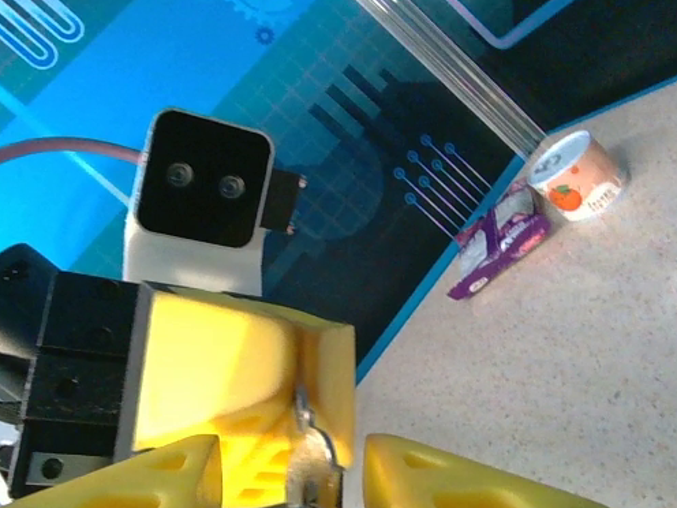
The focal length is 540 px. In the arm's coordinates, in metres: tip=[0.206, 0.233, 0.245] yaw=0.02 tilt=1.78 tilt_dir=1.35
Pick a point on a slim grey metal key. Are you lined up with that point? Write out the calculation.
Slim grey metal key: pixel (317, 455)
Where the gripper would land if it went straight down: (302, 470)
Gap right in the image: about 0.004 m
Gap up in the image: about 0.000 m
Image right, in the arm's axes = (cos(yaw), sin(yaw)) = (cos(0.02), sin(0.02)) = (1.000, 0.020)
Image up, in the arm's axes = (-sin(yaw), cos(yaw)) = (-0.020, 1.000)
Move = gap right * image right + gap up * image up = 0.004 * (1.000, 0.020) + 0.000 * (-0.020, 1.000) = (0.004, 0.000) m
New position = tip + move = (0.206, 0.233) + (0.004, 0.000) = (0.210, 0.233) m
Length of the move = sqrt(0.004^2 + 0.000^2) = 0.004 m
Lined up (within 0.02 m)? 0.004 < 0.02, so yes
